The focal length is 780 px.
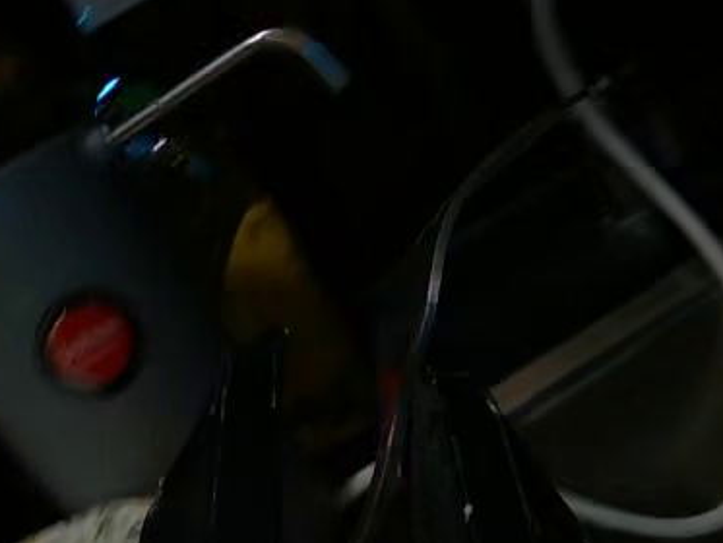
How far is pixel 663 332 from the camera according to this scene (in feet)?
1.738

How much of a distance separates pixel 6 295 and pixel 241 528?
28.1cm

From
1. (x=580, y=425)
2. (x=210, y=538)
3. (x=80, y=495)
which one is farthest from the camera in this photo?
(x=580, y=425)

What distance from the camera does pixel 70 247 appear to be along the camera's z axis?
0.328m

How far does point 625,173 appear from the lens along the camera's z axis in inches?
22.35

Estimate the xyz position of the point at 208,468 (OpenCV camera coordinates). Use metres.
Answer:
(-0.016, 0.021, 0.082)

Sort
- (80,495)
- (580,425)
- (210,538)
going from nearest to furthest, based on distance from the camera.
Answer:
(210,538) → (80,495) → (580,425)

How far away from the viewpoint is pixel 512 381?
1.709ft

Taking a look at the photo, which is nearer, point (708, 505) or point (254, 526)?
point (254, 526)

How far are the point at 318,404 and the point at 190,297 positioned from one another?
0.190 m

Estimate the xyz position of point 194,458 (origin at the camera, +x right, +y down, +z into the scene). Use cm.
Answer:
(-1.8, 2.1, 8.4)

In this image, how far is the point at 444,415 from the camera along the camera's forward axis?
0.294ft

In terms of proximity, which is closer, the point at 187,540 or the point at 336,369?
the point at 187,540

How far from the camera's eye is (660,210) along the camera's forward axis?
56.8 cm

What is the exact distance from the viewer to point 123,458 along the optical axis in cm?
33.7

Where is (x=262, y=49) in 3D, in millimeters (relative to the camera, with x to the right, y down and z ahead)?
(-43, -96, 331)

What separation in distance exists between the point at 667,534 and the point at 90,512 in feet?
1.137

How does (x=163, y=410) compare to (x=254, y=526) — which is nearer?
(x=254, y=526)

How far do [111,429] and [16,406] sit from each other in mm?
44

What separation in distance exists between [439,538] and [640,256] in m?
0.524

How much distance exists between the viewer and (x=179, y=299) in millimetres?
363

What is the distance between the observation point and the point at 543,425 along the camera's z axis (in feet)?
1.664

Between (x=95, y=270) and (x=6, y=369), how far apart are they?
0.058 m
